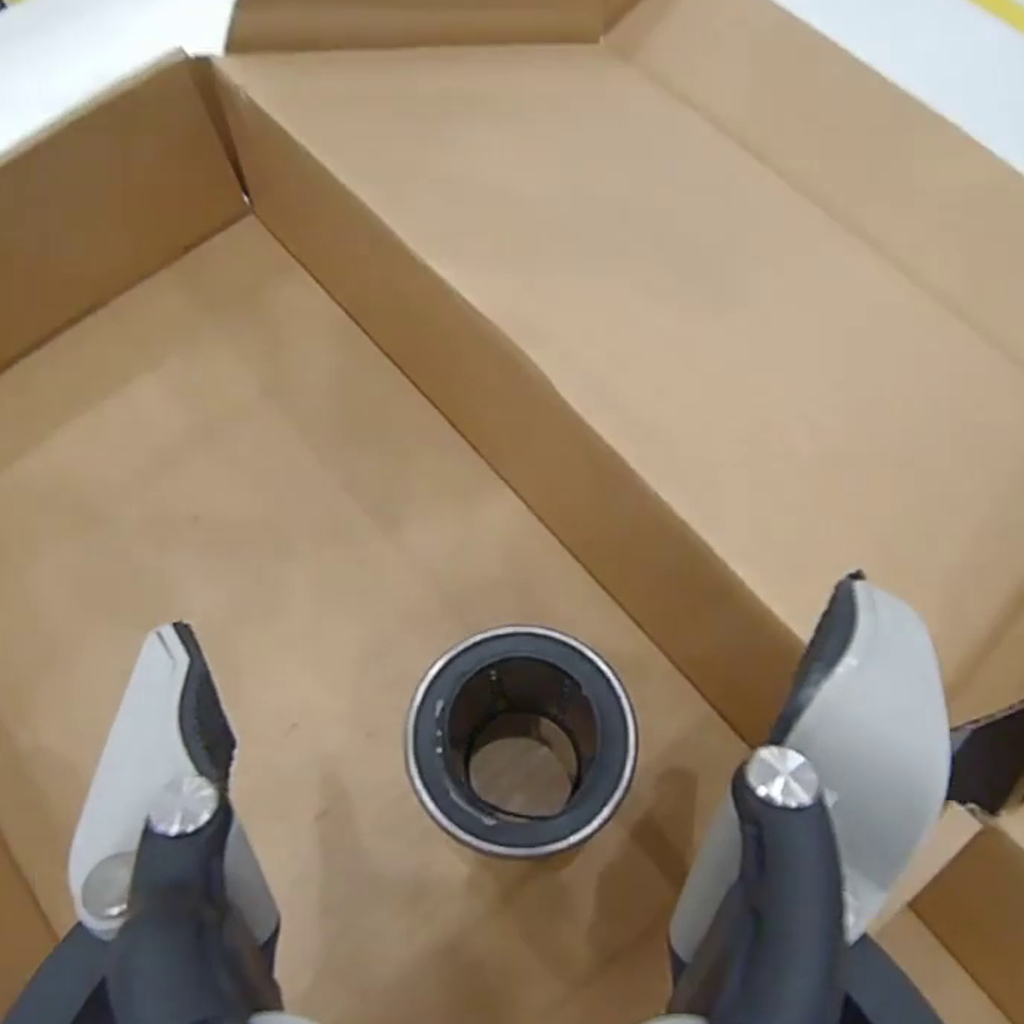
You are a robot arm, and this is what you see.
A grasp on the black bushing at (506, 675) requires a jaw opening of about 5.0 cm.
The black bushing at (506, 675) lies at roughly 16.8 cm from the camera.
